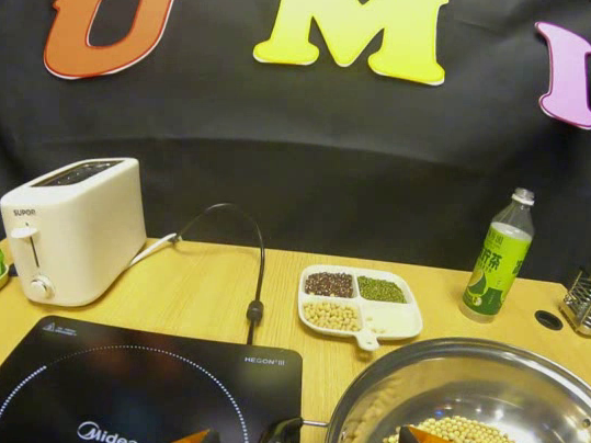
Q: What's the range from the camera to the surface at (x=129, y=325)? Round it. Reply in plain English.
A: Somewhere near 34 cm.
Q: Which is at a greater distance from the camera, the surface at (x=469, y=127) or the surface at (x=83, y=337)? Reply in plain English.
A: It would be the surface at (x=469, y=127).
Q: How far back from the lens is the surface at (x=94, y=299)? Round it. Reply in plain English.
A: That's 37 cm.
Q: Check whether the distance from the camera to the surface at (x=114, y=274) exceeds 20 cm. (yes/no)
A: Yes
